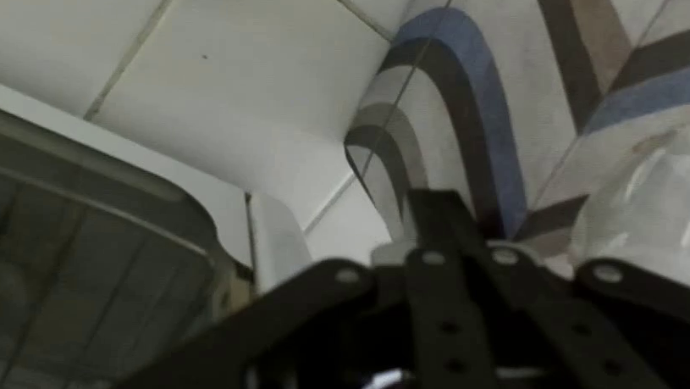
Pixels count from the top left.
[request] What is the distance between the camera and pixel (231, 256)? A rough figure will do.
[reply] about 21 cm
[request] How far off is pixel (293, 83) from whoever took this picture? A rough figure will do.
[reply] about 26 cm
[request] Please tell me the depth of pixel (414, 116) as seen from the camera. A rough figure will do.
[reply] about 23 cm
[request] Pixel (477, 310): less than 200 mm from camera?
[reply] yes
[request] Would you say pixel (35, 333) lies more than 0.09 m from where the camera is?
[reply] yes
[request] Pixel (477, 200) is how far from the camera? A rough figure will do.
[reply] about 18 cm
